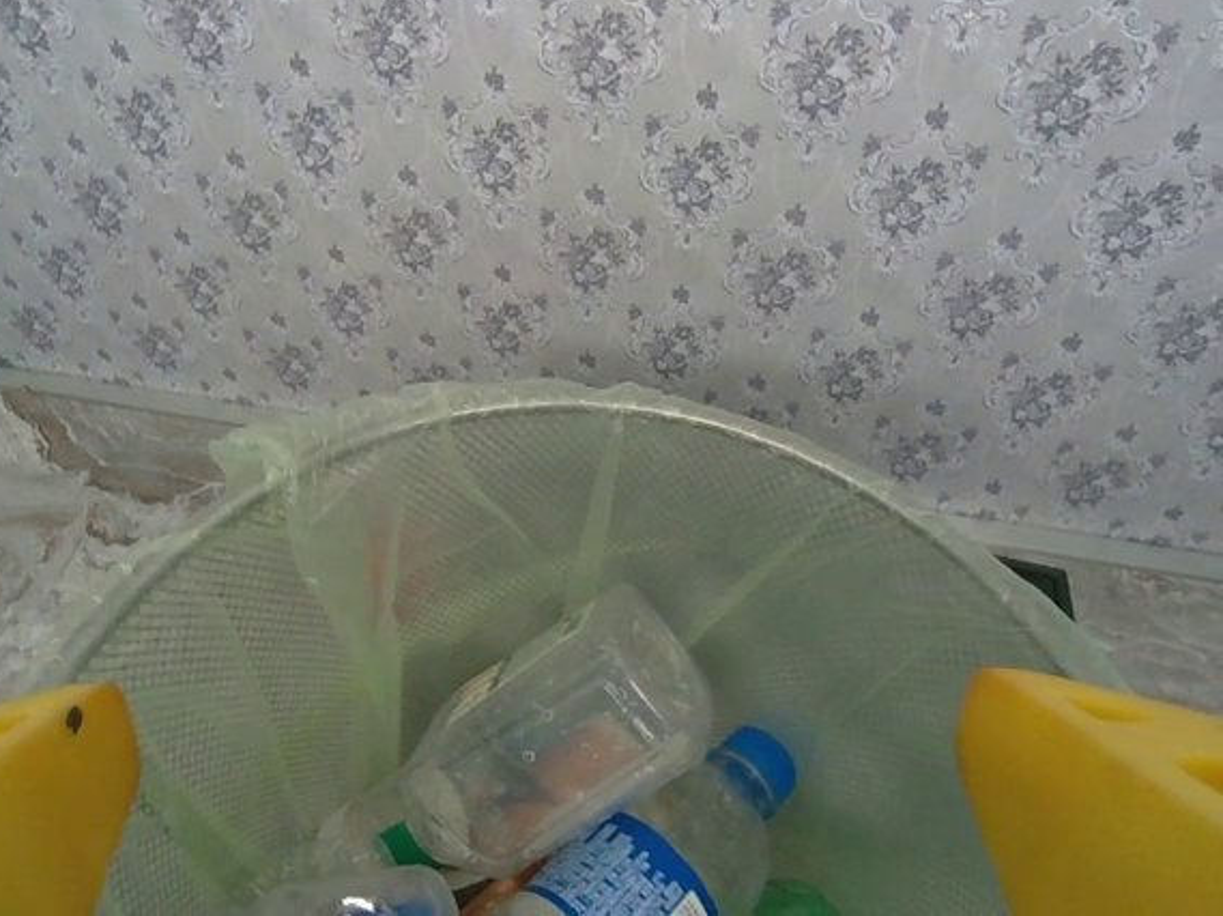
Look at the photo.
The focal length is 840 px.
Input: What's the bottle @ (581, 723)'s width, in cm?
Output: Maybe 6.2 centimeters.
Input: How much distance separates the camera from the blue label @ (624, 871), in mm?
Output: Estimated at 269 millimeters.
